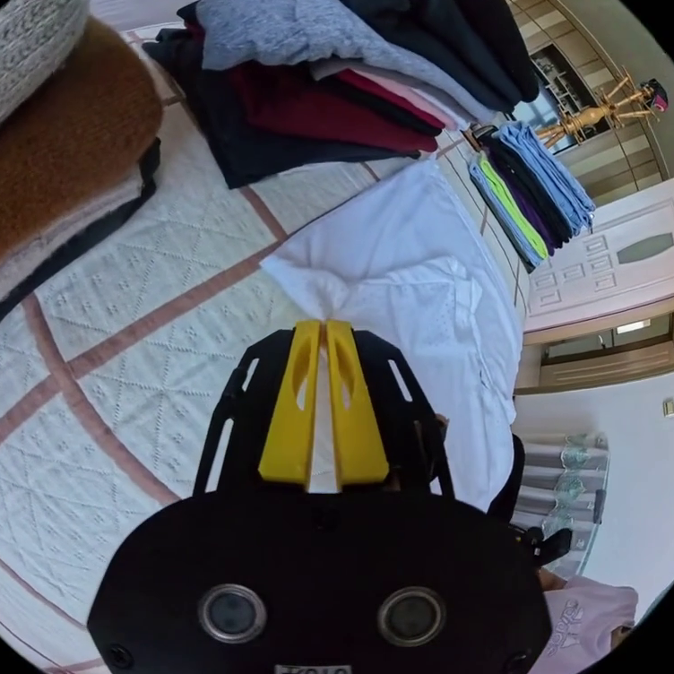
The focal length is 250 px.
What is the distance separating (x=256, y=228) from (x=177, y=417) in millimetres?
186

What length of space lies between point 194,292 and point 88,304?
89mm

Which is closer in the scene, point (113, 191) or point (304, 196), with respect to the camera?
point (113, 191)

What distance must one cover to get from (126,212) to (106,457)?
19.3cm

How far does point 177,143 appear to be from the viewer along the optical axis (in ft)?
0.593

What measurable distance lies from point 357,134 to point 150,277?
28.3 centimetres

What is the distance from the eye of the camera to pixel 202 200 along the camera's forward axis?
0.195 m

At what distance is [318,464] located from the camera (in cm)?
22.1

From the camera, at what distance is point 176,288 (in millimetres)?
174

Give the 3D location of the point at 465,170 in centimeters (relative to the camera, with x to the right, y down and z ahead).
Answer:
(45.7, -55.9, 69.0)

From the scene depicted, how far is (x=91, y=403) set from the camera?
12.2cm

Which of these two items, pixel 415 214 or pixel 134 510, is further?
pixel 415 214

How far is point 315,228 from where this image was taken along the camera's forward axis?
265mm

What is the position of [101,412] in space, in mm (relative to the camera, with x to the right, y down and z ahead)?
(-167, 58, 126)

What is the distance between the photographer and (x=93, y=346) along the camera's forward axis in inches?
5.06

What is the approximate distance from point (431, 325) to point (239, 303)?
269 mm

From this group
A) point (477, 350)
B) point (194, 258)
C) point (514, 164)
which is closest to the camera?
point (194, 258)

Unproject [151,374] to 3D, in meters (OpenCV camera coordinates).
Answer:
(-0.137, 0.029, 0.154)

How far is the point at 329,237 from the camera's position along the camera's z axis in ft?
0.900

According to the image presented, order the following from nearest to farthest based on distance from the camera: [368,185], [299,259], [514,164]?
[299,259], [368,185], [514,164]

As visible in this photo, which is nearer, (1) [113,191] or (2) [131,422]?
(1) [113,191]

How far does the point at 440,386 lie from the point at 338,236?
0.809 ft

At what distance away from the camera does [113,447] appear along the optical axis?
0.126m
